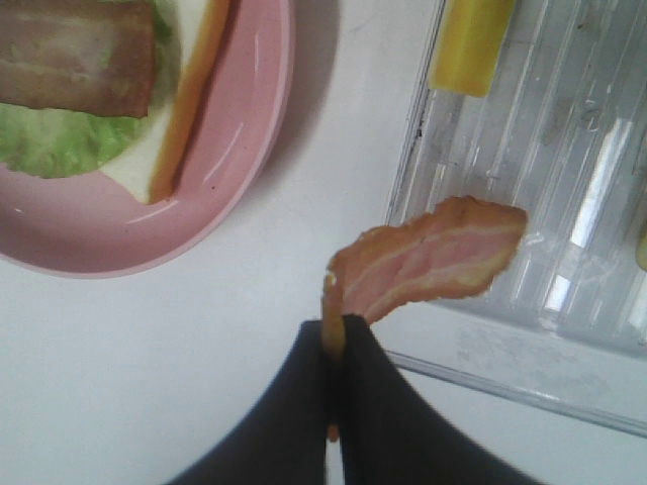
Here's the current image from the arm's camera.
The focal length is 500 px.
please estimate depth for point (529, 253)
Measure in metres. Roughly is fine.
0.21m
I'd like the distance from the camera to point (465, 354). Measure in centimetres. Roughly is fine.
23cm
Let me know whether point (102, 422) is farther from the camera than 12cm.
yes
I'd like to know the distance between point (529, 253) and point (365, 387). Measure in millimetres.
152mm
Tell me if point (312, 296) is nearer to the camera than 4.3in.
no
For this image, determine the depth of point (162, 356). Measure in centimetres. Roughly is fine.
27cm
